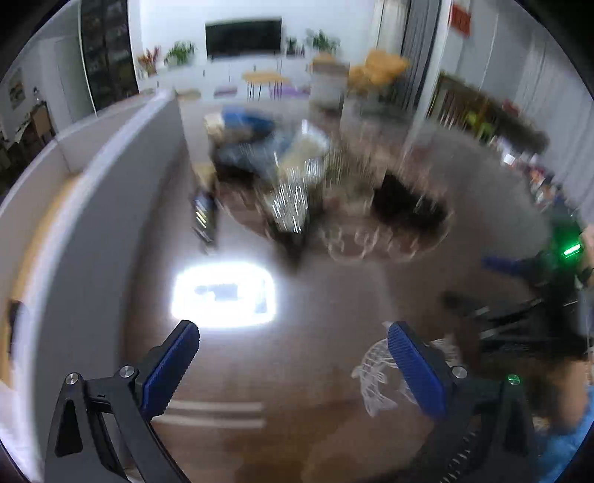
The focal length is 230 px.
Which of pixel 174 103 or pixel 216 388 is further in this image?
pixel 174 103

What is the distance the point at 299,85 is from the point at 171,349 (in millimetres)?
2694

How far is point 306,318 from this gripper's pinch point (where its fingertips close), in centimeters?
5.7

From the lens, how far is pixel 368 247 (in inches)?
8.81

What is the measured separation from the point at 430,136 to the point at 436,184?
0.841 ft

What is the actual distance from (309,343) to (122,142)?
0.820 feet

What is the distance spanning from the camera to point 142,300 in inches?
7.00

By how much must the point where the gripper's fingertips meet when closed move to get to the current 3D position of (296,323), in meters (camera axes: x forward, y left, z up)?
(0.051, -0.003, -0.017)

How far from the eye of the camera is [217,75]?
175.7cm

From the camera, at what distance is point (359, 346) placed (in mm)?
169

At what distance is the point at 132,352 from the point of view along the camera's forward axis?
15.2 cm

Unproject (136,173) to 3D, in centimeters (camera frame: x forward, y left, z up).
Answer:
(17.9, 15.9, 9.0)

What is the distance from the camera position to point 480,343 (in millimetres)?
159

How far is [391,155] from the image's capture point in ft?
1.090

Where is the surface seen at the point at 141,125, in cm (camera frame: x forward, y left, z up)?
(17.3, 16.5, 14.8)

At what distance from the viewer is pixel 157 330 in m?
0.166

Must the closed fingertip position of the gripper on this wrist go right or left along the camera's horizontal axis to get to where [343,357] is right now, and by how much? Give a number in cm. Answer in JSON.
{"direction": "right", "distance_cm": 4.0}

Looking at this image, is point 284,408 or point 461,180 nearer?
point 284,408

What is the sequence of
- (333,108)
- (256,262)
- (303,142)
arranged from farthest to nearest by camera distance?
(333,108) > (303,142) > (256,262)

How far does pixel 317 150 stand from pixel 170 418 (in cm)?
31.2

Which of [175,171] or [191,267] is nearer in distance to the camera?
[191,267]

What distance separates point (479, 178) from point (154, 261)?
0.593 m

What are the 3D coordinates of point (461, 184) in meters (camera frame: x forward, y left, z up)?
(0.312, -0.307, 0.139)

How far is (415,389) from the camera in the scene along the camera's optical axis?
71 mm

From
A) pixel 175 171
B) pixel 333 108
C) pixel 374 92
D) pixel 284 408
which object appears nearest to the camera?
pixel 284 408

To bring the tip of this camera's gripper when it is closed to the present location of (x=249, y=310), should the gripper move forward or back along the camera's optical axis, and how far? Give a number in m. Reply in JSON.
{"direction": "forward", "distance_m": 0.055}

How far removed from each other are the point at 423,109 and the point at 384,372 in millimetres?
2637
